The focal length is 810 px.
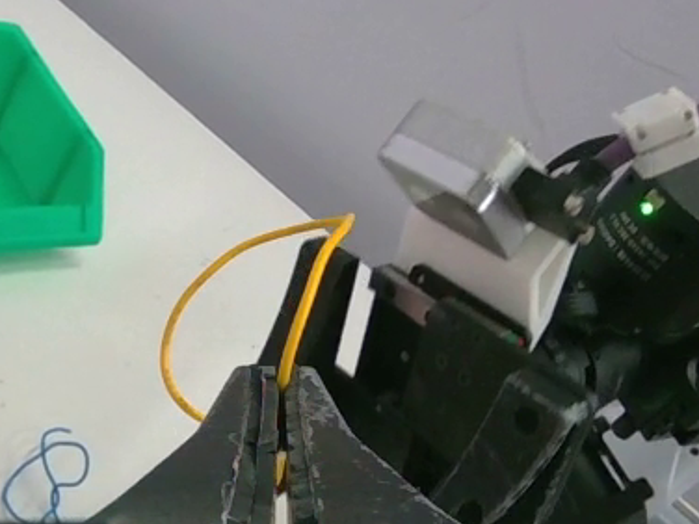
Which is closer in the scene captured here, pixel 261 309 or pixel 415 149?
pixel 415 149

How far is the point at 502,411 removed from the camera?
0.778 ft

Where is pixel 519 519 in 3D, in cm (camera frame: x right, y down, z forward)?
(5.1, 7.8, 24.5)

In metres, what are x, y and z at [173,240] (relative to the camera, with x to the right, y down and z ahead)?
(-0.146, -0.017, 0.660)

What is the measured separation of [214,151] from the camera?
31.55 inches

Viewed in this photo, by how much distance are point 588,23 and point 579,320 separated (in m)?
0.492

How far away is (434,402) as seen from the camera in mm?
268

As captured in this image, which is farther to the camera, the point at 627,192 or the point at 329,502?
the point at 627,192

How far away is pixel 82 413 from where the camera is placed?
19.00 inches

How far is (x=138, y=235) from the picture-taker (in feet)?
2.095

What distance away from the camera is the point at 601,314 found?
0.308 metres

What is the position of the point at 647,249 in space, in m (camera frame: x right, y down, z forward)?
(0.104, -0.004, 0.290)

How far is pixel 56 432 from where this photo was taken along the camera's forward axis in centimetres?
46.3

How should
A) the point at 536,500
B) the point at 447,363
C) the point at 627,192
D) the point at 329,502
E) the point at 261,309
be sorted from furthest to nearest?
the point at 261,309 > the point at 627,192 > the point at 447,363 > the point at 536,500 > the point at 329,502

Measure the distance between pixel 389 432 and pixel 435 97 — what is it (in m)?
0.548

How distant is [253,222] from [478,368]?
51.9 cm

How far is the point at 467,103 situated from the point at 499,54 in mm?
52

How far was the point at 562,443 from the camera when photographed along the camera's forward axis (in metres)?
0.233

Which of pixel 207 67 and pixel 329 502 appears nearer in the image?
pixel 329 502

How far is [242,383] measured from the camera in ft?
0.419

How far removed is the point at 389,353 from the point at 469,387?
43mm

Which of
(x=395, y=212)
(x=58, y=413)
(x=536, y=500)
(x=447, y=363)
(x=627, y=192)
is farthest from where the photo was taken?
(x=395, y=212)

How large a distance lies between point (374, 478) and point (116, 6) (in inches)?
34.05
